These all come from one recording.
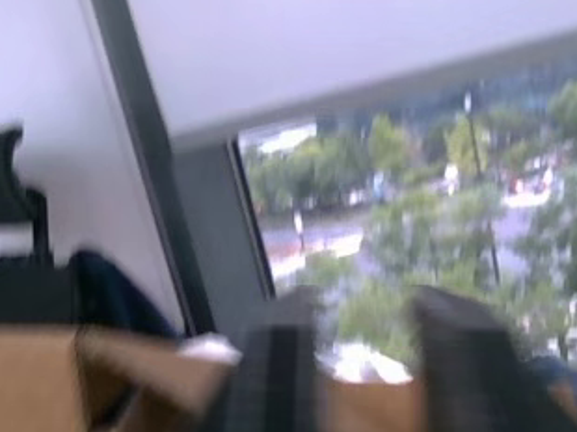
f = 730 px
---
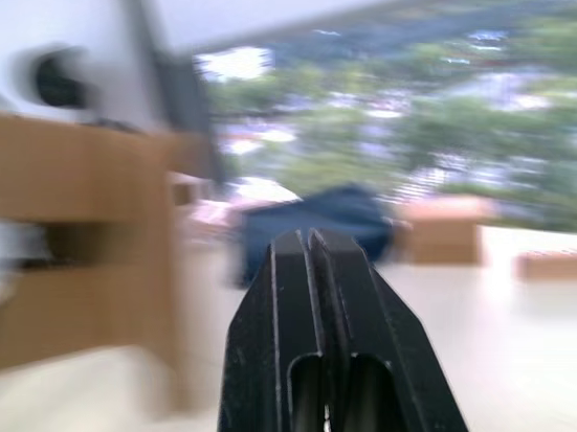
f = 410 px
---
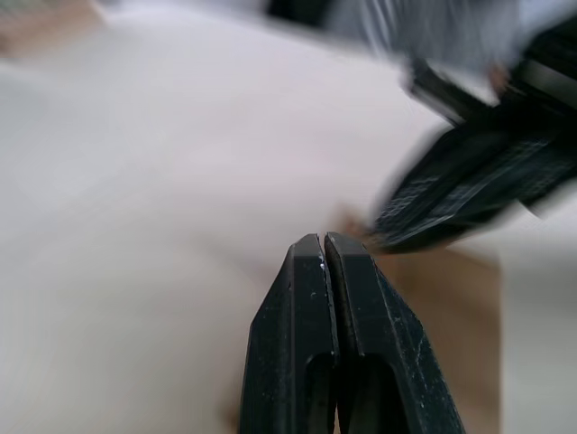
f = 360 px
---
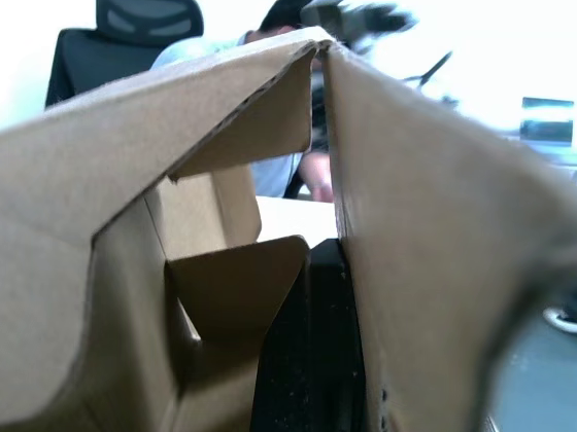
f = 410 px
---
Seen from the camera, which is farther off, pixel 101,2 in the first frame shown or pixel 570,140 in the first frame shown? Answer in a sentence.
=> Pixel 101,2 in the first frame shown is the more distant one.
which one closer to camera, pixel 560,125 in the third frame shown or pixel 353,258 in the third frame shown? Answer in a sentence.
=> Pixel 353,258 in the third frame shown is nearer.
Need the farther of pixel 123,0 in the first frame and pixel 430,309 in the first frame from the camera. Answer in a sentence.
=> My answer is pixel 123,0 in the first frame.
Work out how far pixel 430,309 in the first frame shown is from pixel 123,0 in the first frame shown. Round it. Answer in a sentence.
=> My estimate is 1.09 metres.
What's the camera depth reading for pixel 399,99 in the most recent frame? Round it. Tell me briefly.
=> Looks like 0.06 metres.
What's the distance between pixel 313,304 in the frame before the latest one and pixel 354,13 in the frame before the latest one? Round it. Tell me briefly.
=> Just about 0.91 metres.
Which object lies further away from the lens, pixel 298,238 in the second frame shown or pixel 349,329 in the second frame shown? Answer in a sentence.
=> Pixel 298,238 in the second frame shown, it's more distant.
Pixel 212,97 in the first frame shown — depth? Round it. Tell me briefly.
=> Estimated at 1.08 metres.
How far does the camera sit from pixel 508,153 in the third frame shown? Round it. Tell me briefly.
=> Close to 0.11 metres.
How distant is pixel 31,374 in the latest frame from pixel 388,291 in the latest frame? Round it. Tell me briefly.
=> ~0.06 metres
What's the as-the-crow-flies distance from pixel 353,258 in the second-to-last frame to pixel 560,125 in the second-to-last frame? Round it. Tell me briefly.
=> About 0.09 metres apart.
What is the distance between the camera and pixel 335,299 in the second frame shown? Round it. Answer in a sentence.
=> It's roughly 0.07 metres from the lens.
